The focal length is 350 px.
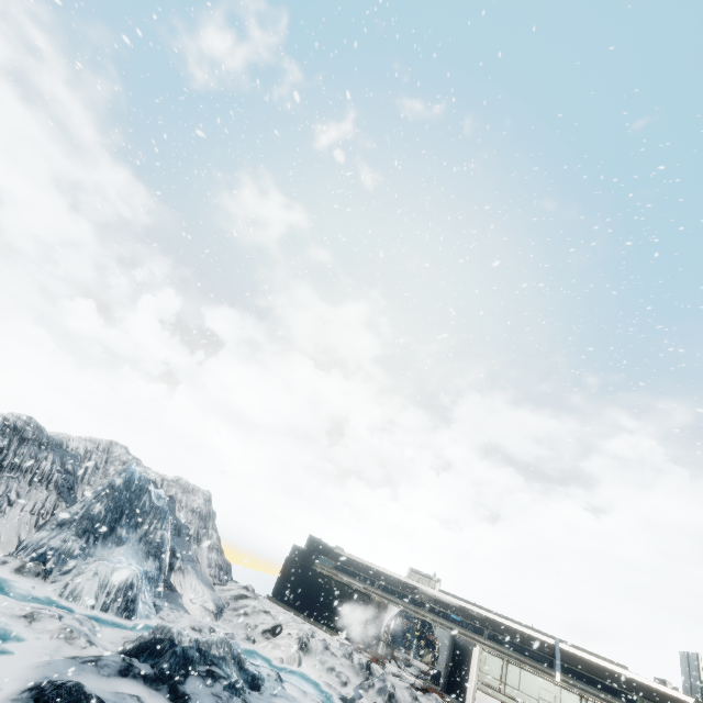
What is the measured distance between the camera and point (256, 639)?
18094 millimetres

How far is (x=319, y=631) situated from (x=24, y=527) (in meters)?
17.3

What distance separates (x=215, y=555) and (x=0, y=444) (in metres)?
14.4

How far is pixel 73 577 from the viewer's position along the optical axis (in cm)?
1416

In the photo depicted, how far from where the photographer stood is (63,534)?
16.5 meters

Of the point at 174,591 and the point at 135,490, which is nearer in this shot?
the point at 174,591

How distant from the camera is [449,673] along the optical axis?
19875 millimetres

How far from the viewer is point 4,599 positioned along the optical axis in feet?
37.8

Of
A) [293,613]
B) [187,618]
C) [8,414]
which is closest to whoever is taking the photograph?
[187,618]

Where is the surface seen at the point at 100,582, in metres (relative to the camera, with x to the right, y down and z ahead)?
(-10.24, 9.44, 14.34)

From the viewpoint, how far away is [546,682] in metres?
18.2

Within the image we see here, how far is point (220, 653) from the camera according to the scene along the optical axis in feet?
40.4

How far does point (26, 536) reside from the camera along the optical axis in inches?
645

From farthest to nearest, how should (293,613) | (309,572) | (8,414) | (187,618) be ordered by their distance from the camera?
(309,572), (293,613), (8,414), (187,618)

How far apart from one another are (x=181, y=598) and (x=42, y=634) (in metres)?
9.72

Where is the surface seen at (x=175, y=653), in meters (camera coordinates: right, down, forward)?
(-5.55, 9.49, 11.06)

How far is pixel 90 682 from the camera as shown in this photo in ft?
30.2

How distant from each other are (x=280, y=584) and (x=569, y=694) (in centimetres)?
1821

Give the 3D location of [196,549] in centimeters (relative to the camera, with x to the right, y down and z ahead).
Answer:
(-1043, 1331, 2359)

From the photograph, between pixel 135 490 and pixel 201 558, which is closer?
pixel 135 490

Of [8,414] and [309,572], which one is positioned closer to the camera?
[8,414]

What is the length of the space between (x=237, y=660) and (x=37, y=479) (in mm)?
14101

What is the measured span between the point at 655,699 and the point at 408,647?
14850 millimetres
